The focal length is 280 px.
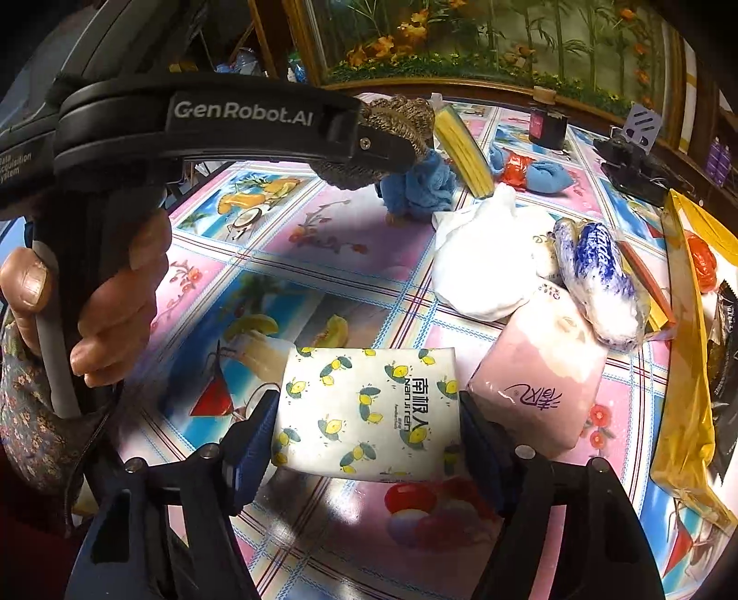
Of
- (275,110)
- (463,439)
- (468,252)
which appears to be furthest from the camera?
(468,252)

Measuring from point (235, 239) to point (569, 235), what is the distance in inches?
10.35

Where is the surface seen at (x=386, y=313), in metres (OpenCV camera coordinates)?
(0.013, -0.003, 0.162)

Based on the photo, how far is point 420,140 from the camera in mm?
129

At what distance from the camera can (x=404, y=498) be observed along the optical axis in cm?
10.2

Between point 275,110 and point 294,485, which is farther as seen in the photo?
point 294,485

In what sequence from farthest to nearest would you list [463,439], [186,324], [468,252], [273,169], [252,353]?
[273,169] → [186,324] → [252,353] → [468,252] → [463,439]

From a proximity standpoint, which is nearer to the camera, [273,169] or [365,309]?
[365,309]

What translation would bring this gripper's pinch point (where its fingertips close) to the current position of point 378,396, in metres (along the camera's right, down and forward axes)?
(0.004, -0.008, -0.028)

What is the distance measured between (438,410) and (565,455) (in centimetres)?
7.4

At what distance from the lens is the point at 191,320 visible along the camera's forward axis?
186 millimetres

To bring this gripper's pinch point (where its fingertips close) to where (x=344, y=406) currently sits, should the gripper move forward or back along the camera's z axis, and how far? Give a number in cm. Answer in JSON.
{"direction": "back", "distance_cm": 2.8}

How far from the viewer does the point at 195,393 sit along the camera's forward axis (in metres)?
0.149

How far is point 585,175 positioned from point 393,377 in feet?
1.171

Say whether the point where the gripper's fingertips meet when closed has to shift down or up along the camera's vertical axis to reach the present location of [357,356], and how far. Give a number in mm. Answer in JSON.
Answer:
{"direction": "up", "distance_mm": 22}

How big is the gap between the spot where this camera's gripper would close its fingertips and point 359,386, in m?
0.027

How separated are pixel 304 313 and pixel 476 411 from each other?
0.116m

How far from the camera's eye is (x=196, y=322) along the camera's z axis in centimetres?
18.4

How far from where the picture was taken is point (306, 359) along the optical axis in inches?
4.50

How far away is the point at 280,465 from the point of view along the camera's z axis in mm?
95

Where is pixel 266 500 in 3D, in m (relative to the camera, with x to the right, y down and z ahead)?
(-0.046, 0.085, 0.108)

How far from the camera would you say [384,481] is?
0.089m

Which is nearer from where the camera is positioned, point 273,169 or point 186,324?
point 186,324

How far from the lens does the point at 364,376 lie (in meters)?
0.107

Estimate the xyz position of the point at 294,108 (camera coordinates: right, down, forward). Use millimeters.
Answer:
(-17, -53, 55)

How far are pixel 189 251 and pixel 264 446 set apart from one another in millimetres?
237
